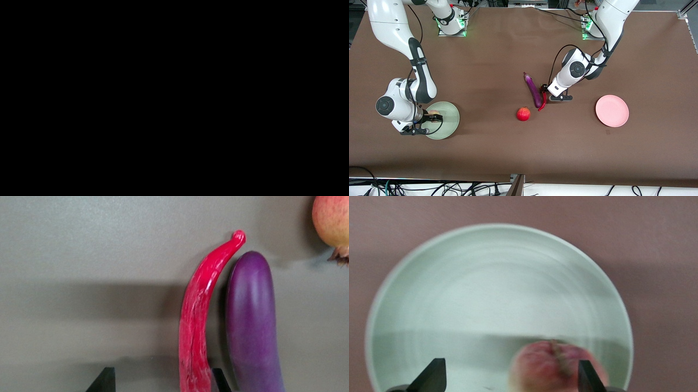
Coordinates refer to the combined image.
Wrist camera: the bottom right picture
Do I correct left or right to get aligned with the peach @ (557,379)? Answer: right
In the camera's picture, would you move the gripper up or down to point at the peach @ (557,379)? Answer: down
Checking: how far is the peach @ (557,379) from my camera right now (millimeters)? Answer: about 165mm
